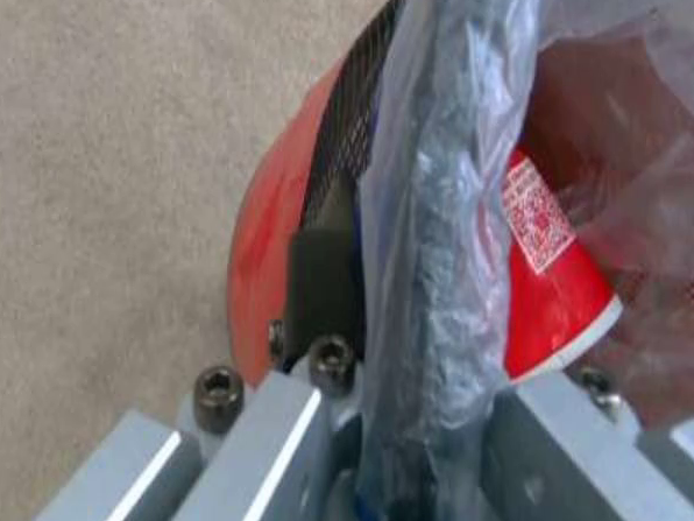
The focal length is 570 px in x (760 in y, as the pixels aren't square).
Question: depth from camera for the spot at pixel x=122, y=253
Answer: ~14.8 in.

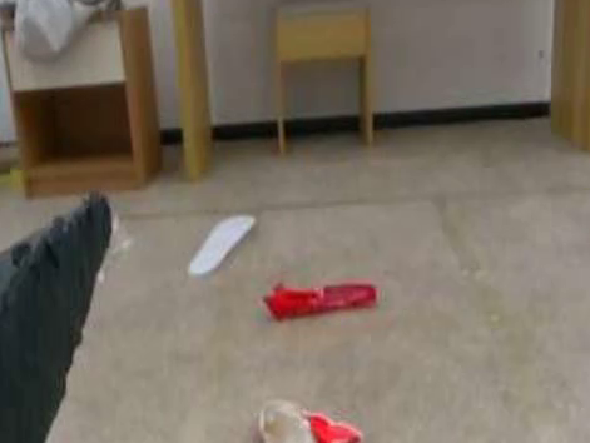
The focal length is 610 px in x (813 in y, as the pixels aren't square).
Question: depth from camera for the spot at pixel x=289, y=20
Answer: ~83.9 in.

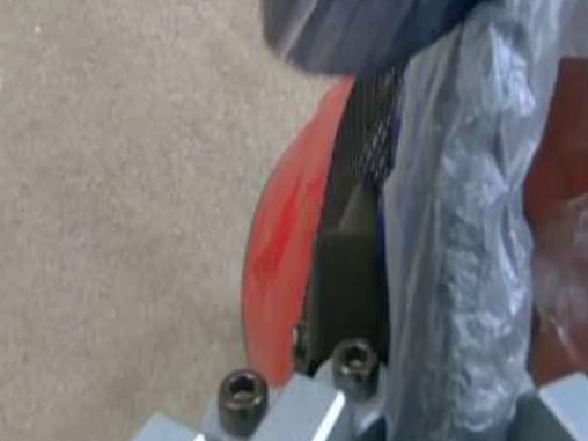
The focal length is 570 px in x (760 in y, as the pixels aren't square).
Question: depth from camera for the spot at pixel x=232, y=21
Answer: ~18.5 in.

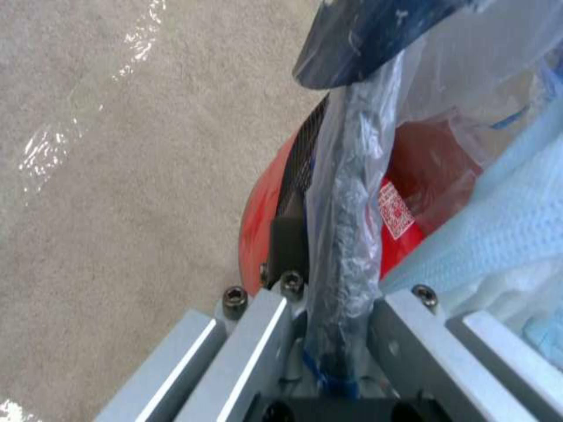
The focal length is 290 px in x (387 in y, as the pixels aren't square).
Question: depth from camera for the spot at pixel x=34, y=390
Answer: ~12.1 in.

